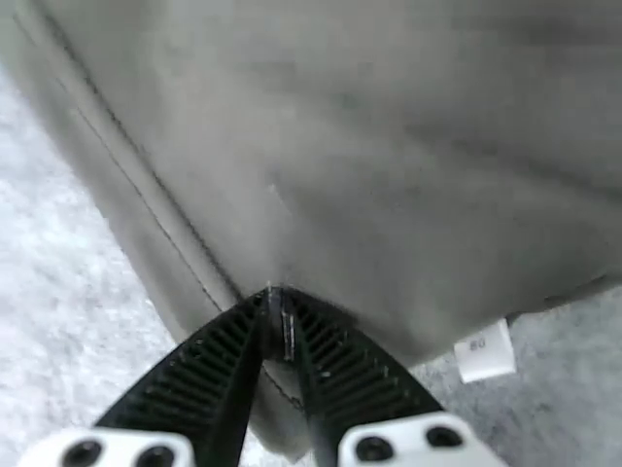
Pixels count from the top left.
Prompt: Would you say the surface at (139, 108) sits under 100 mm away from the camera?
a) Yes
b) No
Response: b

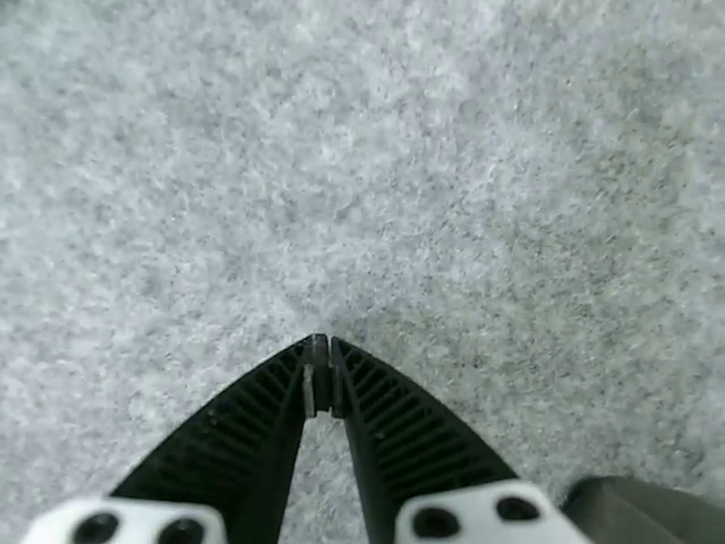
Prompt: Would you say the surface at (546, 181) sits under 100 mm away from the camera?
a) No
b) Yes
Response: a

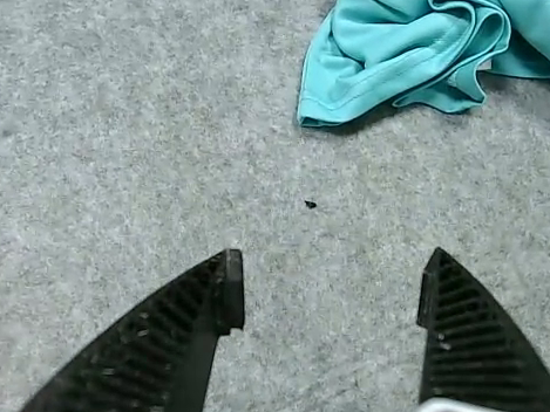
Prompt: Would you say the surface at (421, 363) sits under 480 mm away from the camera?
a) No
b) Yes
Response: b

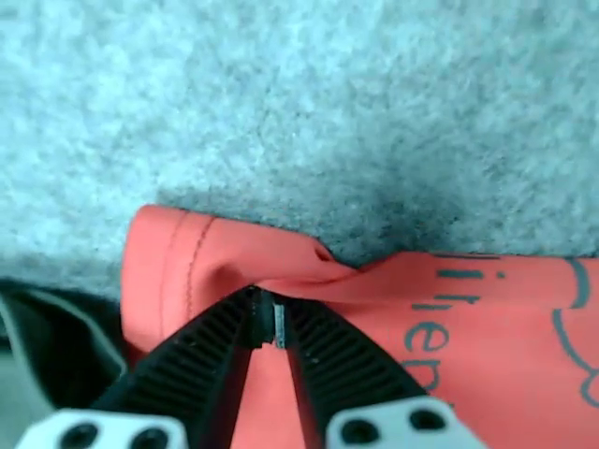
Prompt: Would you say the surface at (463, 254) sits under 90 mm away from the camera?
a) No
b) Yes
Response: a

